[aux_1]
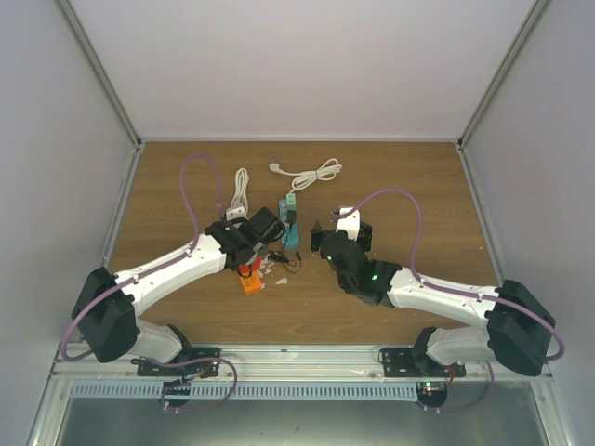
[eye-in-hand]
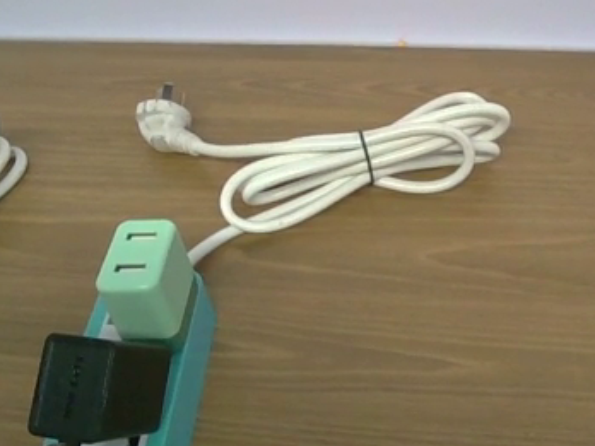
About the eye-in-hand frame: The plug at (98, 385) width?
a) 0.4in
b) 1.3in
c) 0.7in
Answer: b)
